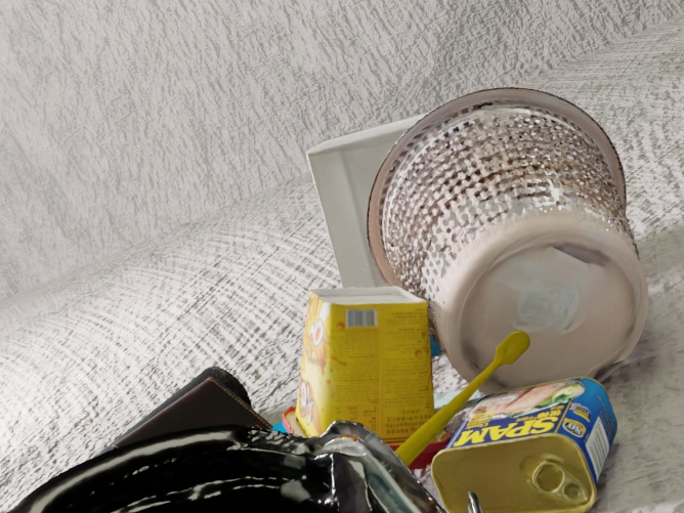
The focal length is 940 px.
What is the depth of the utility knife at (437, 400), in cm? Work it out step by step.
Edge pixels: (279, 418), (477, 400)
Real size parallel to the image plane ≈ 17.3 cm
Apparent size = sqrt((477 - 279)^2 + (418 - 400)^2) = 199 px
Distance = focal length * real size / apparent size = 940 * 17.3 / 199 = 81.7 cm
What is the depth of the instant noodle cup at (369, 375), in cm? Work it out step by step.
Edge pixels: (392, 286), (392, 445)
Real size parallel to the image plane ≈ 12.0 cm
Apparent size = 445 - 286 = 159 px
Distance = focal length * real size / apparent size = 940 * 12.0 / 159 = 70.9 cm
